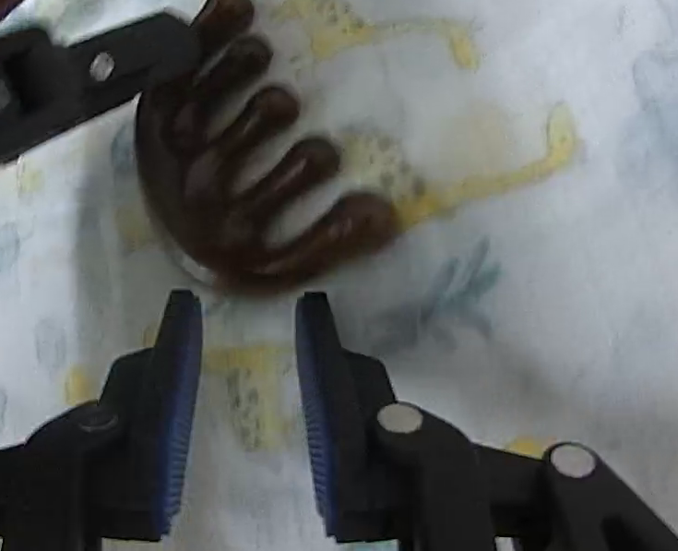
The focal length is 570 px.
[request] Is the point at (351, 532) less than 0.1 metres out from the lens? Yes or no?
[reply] yes
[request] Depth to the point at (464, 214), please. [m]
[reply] about 0.12 metres
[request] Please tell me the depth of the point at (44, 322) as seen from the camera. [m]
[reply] about 0.18 metres
